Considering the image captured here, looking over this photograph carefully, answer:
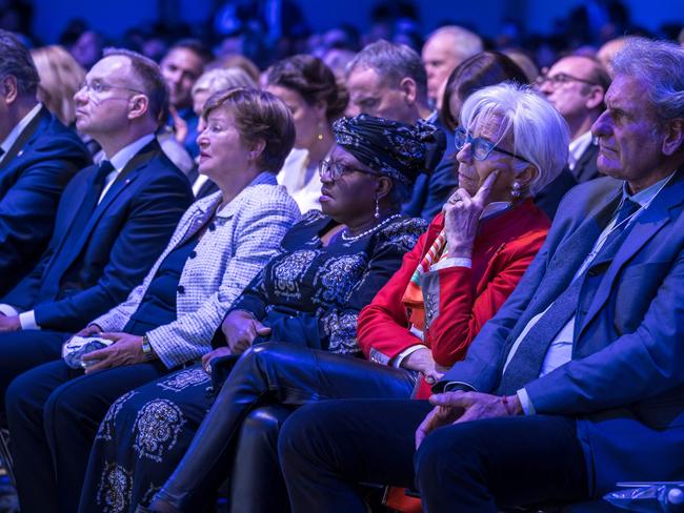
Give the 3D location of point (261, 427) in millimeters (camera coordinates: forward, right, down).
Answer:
(6048, -213, 453)

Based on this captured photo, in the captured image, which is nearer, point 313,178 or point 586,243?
point 586,243

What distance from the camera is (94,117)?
8957mm

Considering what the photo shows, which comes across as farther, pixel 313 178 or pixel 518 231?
pixel 313 178

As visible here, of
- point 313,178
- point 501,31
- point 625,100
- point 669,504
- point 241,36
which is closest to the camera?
point 669,504

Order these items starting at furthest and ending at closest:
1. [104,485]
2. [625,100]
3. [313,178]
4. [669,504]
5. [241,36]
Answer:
1. [241,36]
2. [313,178]
3. [104,485]
4. [625,100]
5. [669,504]

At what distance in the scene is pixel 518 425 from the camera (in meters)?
5.14

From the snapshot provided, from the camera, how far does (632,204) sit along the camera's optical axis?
5.71 metres

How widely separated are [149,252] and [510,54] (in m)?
3.65

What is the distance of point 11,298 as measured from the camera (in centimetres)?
900

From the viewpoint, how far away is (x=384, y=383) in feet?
20.2

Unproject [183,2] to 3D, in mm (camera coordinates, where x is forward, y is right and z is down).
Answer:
(28035, -1943, -3118)

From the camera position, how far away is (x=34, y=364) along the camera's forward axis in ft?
27.1

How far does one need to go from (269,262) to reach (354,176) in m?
0.45

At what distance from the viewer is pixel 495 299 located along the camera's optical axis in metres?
6.14

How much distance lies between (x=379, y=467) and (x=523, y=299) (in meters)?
0.64

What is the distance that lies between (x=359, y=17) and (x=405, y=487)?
2378 cm

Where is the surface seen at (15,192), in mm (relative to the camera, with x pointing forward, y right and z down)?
(9197, -1315, -256)

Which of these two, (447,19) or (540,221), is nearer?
(540,221)

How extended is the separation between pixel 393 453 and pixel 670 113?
1.07 meters

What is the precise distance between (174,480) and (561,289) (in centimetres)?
122

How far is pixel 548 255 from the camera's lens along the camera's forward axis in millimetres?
5909

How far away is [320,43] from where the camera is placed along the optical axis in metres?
20.7
